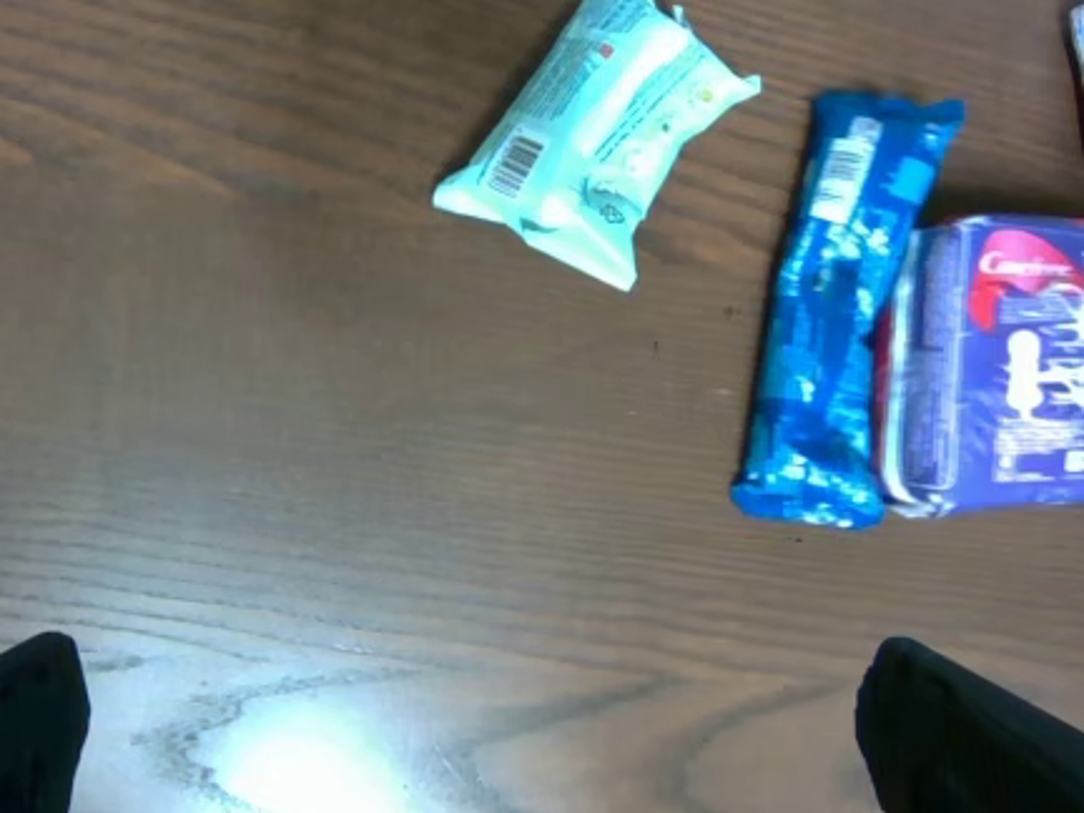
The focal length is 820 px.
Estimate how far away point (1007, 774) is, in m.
0.070
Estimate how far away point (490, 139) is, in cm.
31.9
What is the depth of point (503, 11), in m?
0.341
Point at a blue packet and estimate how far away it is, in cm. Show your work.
Pixel: (882, 136)
Edge pixels: (803, 521), (888, 97)
Span in pixels = √((888 - 803)² + (521 - 97)²) = 432 px
Real span ≈ 18.7 cm
Distance = focal length × real span / span in pixels = 820 × 18.7 / 432 = 35.5 cm
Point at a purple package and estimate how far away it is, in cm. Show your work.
Pixel: (1017, 420)
Edge pixels: (1027, 217), (1027, 503)
Span in pixels = 503 - 217 = 286 px
Real span ≈ 11.7 cm
Distance = focal length × real span / span in pixels = 820 × 11.7 / 286 = 33.5 cm
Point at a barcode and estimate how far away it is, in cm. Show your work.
Pixel: (515, 166)
Edge pixels: (502, 191), (529, 137)
Span in pixels = √((529 - 502)² + (191 - 137)²) = 60 px
Real span ≈ 2.3 cm
Distance = focal length × real span / span in pixels = 820 × 2.3 / 60 = 31.4 cm
